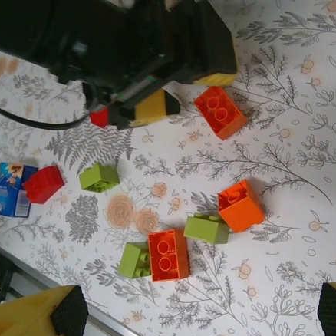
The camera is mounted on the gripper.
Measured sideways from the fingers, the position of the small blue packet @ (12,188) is 9.9 in left.
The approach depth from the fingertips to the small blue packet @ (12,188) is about 11.6 in.
